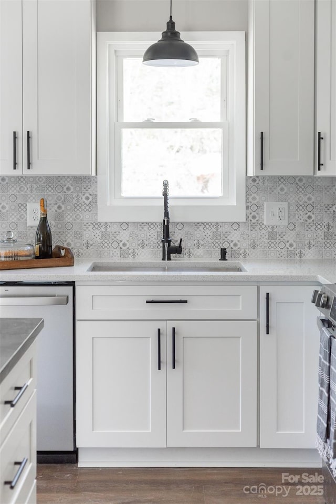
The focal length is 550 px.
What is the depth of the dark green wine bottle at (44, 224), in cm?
292.4
